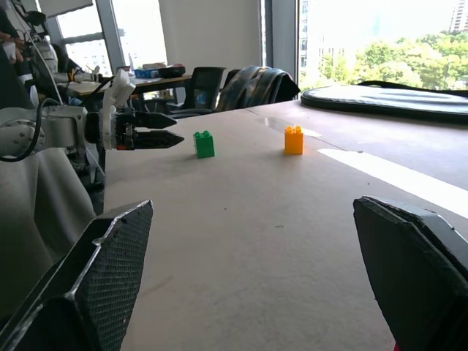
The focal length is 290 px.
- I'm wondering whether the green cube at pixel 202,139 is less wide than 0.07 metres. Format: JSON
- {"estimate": true}
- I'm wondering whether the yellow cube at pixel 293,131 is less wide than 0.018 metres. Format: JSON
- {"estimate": false}
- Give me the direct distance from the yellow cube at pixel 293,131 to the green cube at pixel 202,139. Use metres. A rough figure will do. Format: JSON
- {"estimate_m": 0.15}
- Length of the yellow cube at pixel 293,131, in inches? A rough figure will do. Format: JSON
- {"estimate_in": 2}
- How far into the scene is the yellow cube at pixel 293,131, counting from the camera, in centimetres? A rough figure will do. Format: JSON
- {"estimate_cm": 48}
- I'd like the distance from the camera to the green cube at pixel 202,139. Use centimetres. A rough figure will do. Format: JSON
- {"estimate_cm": 49}
